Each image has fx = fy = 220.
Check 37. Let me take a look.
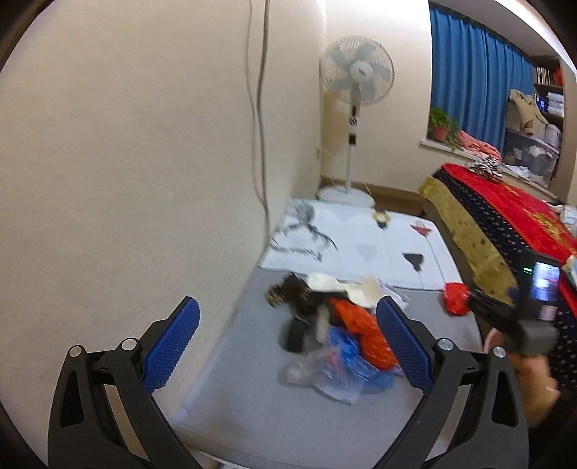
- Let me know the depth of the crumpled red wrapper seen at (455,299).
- 0.333 m
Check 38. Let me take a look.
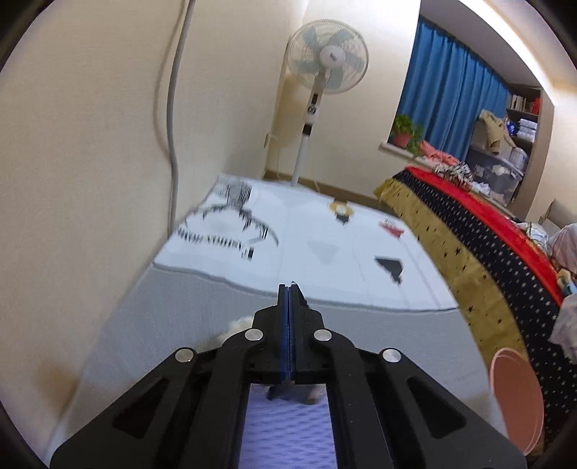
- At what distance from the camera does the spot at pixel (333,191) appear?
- 1.540 m
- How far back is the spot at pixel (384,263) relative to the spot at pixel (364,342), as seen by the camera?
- 0.142 m
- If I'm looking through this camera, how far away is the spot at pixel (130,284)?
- 0.198 m
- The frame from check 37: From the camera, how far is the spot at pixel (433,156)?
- 1.348 m
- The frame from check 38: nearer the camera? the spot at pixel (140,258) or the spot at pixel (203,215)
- the spot at pixel (140,258)
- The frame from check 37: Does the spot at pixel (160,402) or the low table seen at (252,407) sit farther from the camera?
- the low table seen at (252,407)
